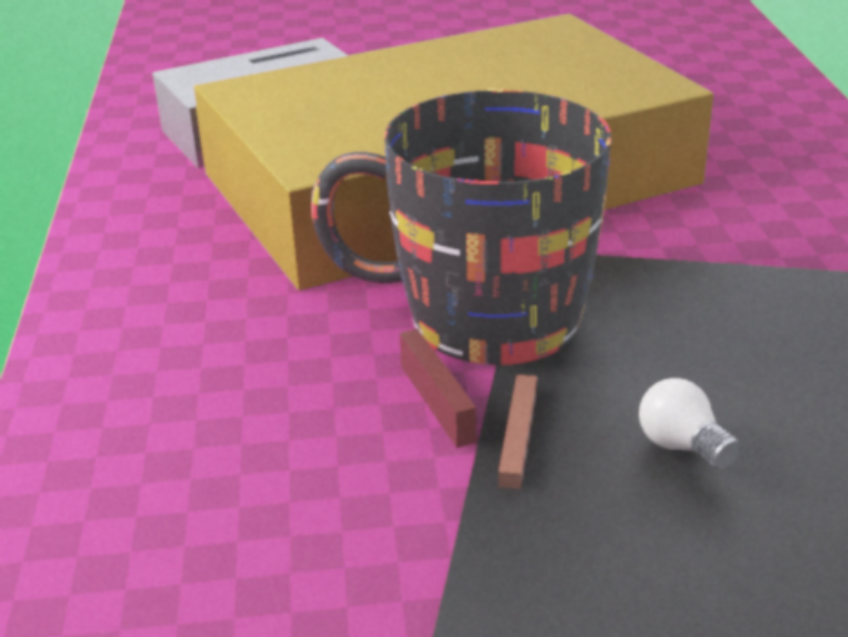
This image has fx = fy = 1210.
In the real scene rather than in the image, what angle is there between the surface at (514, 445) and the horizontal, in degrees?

0

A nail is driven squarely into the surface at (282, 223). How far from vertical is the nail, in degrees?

90

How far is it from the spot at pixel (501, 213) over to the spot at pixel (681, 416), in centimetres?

10.9

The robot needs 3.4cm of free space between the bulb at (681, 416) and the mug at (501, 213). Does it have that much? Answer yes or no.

Yes.

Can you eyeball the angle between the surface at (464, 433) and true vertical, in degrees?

0

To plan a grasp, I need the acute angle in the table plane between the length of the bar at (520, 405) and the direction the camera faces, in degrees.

11

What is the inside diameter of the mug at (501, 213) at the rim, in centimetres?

9.5

